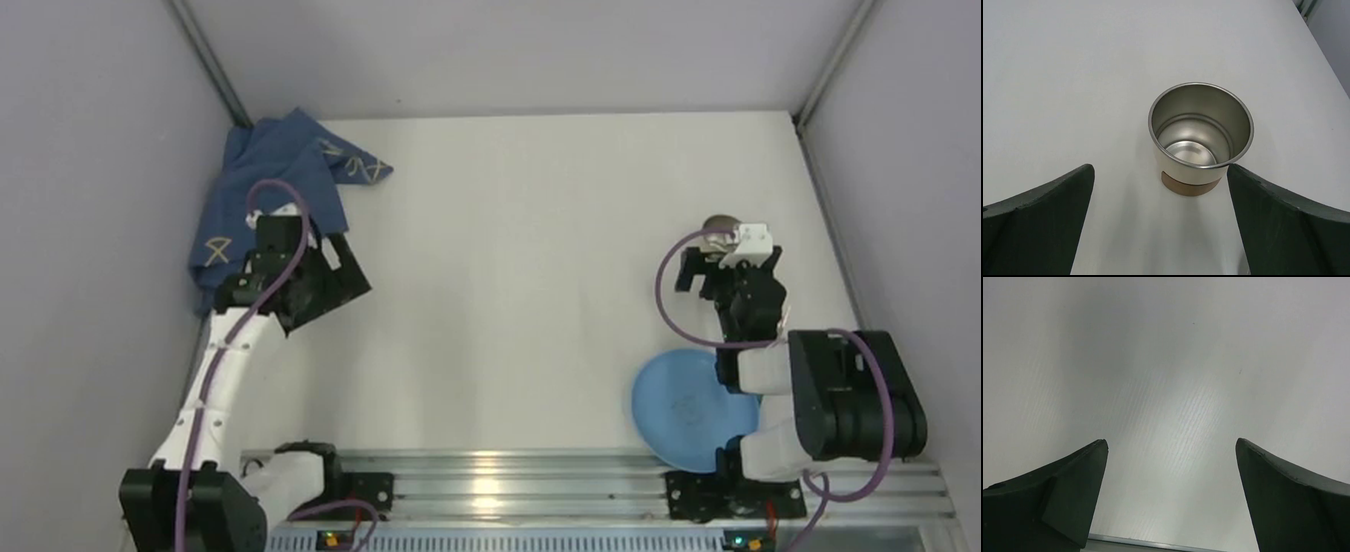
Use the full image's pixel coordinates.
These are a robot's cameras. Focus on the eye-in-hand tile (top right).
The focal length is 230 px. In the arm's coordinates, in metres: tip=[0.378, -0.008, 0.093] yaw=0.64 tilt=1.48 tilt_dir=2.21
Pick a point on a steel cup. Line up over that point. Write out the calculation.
Steel cup: pixel (1200, 135)
Spot straight below the gripper: (1159, 207)
Offset right in the image ~ 0.040 m
Offset up in the image ~ 0.067 m
Image right, in the arm's axes = (cos(yaw), sin(yaw)) = (cos(0.64), sin(0.64)) = (0.802, 0.597)
Image up, in the arm's axes = (-sin(yaw), cos(yaw)) = (-0.597, 0.802)
Move = offset right * image right + offset up * image up = 0.040 * (0.802, 0.597) + 0.067 * (-0.597, 0.802) = (-0.008, 0.078) m
Target = tip + move = (0.378, -0.008) + (-0.008, 0.078) = (0.370, 0.070) m
Length of the move = sqrt((-0.008)**2 + 0.078**2) = 0.078 m
Lined up before moving (within 0.02 m)? 0.078 >= 0.02, so no
